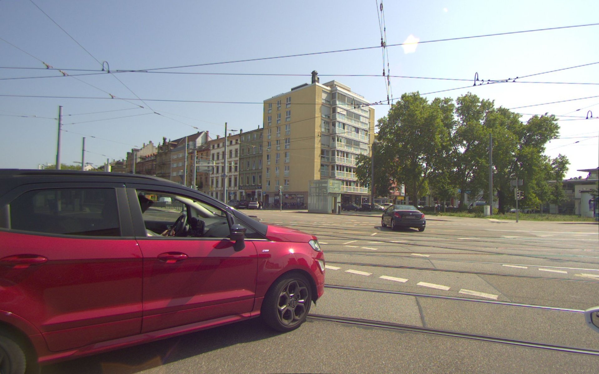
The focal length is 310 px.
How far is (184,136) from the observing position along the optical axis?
1539 inches

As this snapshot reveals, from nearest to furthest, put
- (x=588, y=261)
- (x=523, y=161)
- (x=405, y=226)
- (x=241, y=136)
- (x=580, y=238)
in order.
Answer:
(x=588, y=261)
(x=580, y=238)
(x=405, y=226)
(x=523, y=161)
(x=241, y=136)

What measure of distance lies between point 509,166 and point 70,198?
6004 cm

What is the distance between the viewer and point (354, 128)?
63975mm

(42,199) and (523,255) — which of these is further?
(523,255)

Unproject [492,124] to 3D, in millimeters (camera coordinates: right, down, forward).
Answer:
(31614, -10371, 51043)

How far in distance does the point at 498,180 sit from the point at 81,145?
193 feet

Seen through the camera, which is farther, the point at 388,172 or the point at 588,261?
the point at 388,172

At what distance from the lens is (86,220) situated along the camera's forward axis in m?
3.17

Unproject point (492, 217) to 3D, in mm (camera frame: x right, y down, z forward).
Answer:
(20930, 2957, 33794)

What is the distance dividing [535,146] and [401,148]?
2400 cm

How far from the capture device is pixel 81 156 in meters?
31.5

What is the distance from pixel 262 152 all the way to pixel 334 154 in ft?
56.1

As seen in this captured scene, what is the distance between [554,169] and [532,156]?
664 centimetres

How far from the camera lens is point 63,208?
8.18 feet

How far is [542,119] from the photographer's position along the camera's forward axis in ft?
174

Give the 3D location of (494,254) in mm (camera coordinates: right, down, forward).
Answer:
(5370, 1750, 8573)

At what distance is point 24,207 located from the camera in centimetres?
217

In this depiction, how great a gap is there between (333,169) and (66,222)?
57.2 m

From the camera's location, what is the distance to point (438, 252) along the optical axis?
861 centimetres

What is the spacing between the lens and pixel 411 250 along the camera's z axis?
352 inches

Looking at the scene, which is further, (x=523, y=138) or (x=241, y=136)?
(x=241, y=136)

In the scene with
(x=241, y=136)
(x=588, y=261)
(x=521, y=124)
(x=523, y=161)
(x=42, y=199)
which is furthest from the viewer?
(x=241, y=136)
